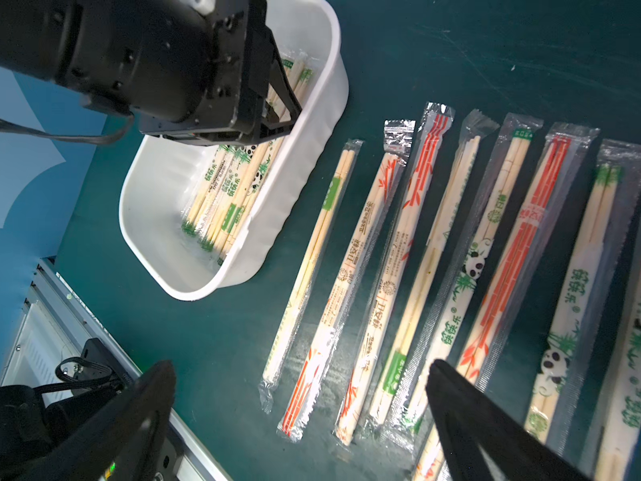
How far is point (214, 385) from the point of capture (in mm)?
259

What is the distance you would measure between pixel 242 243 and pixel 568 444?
0.225 meters

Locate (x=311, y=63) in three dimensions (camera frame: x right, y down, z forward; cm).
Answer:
(-1.0, -16.3, 26.2)

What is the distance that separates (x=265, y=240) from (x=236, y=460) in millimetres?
184

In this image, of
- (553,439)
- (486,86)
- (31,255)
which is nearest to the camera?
(553,439)

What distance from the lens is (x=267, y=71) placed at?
0.482 feet

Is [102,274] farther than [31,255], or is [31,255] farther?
[31,255]

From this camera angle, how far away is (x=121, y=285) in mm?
331

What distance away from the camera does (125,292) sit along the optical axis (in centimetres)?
32.6

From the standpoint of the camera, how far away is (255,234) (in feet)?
0.706

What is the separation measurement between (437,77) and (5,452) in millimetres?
429

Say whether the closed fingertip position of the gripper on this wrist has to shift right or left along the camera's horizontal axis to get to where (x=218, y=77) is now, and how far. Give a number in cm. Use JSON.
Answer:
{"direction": "left", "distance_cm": 4.7}

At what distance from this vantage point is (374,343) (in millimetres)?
210

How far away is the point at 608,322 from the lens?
6.71 inches

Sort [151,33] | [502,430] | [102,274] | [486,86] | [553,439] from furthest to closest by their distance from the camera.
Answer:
1. [102,274]
2. [486,86]
3. [553,439]
4. [151,33]
5. [502,430]

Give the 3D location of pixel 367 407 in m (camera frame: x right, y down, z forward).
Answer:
(0.033, 0.114, 0.207)

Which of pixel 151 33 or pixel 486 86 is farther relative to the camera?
pixel 486 86

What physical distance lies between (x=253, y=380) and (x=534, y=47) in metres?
0.325

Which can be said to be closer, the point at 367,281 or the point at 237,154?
the point at 367,281

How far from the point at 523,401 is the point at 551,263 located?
8.0 centimetres

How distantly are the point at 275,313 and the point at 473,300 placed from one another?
0.154 metres

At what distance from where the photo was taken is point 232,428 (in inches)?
9.65

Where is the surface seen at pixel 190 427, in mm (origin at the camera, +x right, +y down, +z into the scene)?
(-130, 172, 262)

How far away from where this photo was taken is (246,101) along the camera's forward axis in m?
0.140

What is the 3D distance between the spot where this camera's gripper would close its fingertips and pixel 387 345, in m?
0.129

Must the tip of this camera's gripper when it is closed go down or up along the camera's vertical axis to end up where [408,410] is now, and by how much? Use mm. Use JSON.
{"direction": "down", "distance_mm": 62}

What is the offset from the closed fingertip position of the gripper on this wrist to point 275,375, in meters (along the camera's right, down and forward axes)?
(-0.031, 0.062, 0.139)
